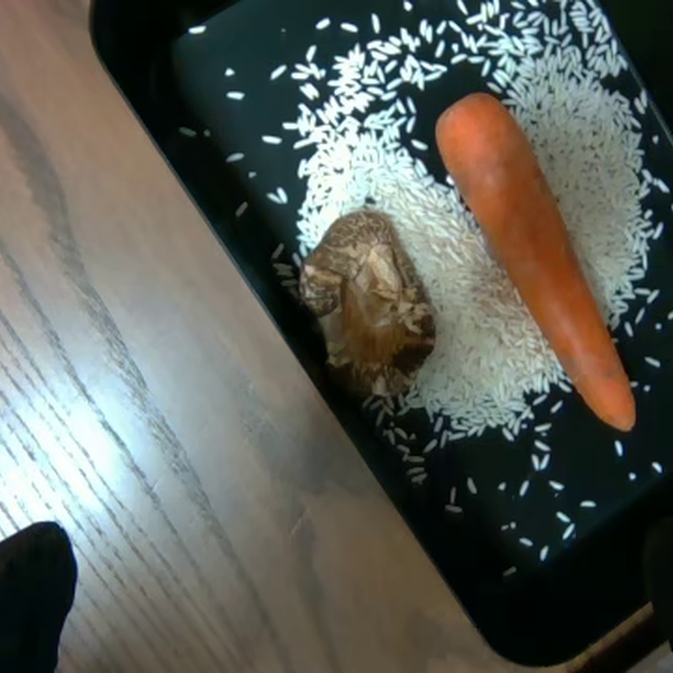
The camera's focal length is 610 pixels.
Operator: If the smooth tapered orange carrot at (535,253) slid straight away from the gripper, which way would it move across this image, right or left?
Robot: right
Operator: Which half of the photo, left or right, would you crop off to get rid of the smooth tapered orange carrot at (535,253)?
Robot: right
